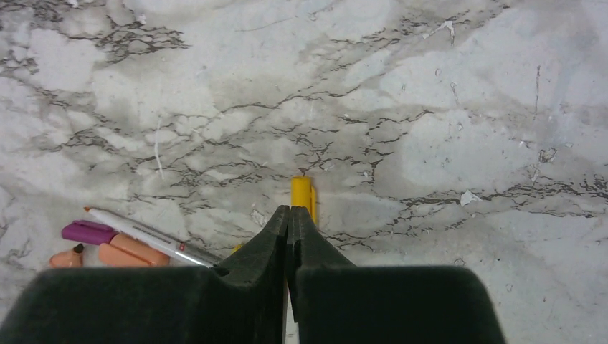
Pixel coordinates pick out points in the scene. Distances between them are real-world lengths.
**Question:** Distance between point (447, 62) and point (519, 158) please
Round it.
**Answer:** Close to 6 centimetres.

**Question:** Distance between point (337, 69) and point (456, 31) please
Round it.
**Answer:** Close to 6 centimetres.

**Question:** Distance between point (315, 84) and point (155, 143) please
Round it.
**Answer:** Close to 11 centimetres.

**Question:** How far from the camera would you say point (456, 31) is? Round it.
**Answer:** Depth: 16 centimetres.

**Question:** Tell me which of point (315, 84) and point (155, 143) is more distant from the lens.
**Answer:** Looks like point (155, 143).

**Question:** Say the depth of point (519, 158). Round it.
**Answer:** Somewhere near 16 centimetres.

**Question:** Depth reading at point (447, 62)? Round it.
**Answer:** The camera is 16 centimetres from point (447, 62).

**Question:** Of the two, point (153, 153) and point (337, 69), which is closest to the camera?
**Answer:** Point (337, 69) is nearer the lens.

